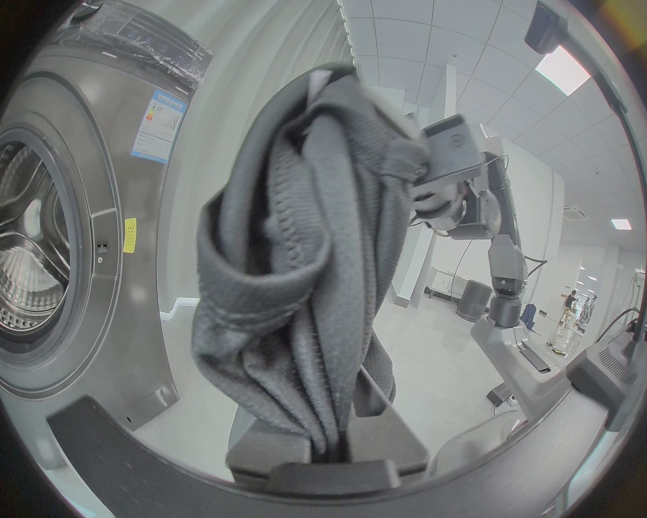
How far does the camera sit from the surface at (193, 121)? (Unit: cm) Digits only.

47.6

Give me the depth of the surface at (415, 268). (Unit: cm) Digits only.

158.2

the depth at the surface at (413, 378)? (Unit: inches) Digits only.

26.7

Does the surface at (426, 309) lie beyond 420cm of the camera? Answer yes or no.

no

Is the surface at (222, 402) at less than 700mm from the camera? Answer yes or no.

yes

